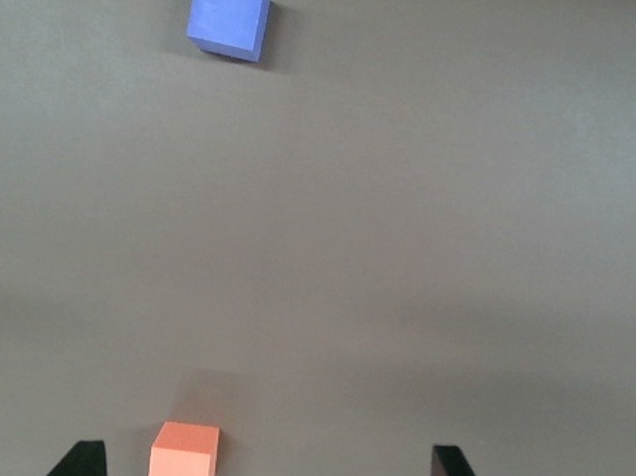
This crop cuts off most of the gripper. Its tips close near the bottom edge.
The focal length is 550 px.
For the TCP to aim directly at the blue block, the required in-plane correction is 5.7 cm to the left and 23.2 cm up.
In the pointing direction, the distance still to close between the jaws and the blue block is 34.6 cm.
